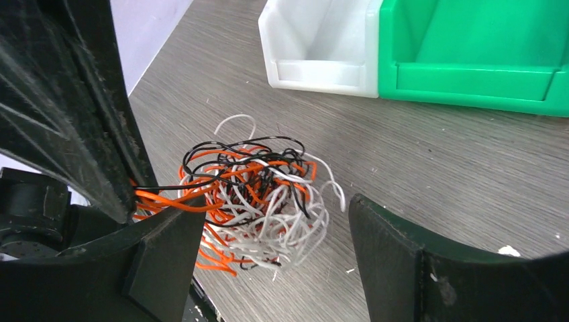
[request] Estimate the distance from the camera to the white bin near [319, 33]. Use a full sentence.
[reply] From the viewpoint of this photo, the white bin near [319, 33] is 337 mm away.
[request] If I wanted my jaws lined up with the white bin near [319, 33], how far would I slide sideways? Use a full sentence.
[reply] The arm's lateral step to align the jaws with the white bin near [319, 33] is 48 mm right.
[request] Is the green bin near [473, 53] right of the gripper or left of it? Use a full sentence.
[reply] With the gripper as reference, the green bin near [473, 53] sits to the right.
[request] The green bin near [473, 53] — how far ahead of the fingertips along the approach axis? Use a full sentence.
[reply] To be level with the green bin near [473, 53], the gripper must still advance 141 mm.
